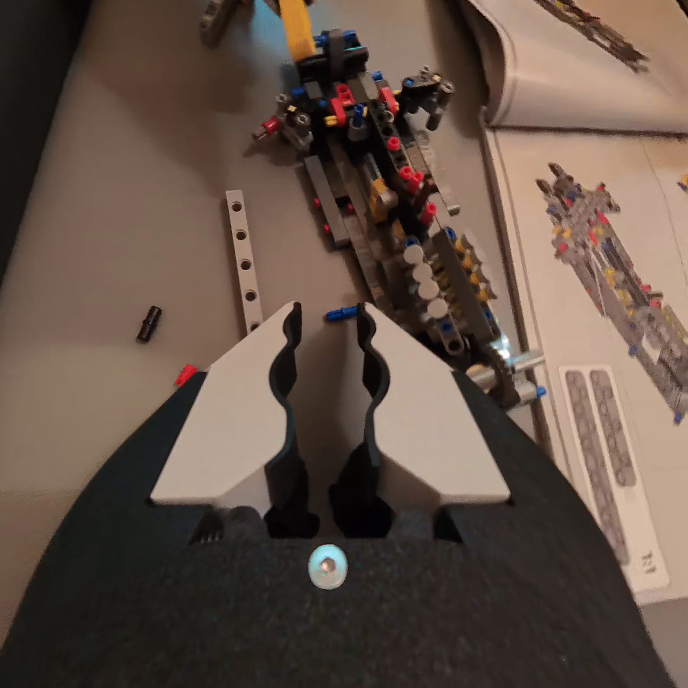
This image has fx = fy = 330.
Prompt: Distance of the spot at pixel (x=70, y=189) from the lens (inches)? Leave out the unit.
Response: 6.2

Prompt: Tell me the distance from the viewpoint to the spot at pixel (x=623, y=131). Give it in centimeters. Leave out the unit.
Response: 22.1

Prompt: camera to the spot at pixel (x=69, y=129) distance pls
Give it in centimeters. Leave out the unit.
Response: 16.6

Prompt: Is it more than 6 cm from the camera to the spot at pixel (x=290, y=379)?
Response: yes

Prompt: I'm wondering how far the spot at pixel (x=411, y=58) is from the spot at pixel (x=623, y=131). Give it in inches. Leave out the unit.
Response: 5.8

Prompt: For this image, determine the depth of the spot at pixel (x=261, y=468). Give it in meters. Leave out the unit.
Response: 0.068

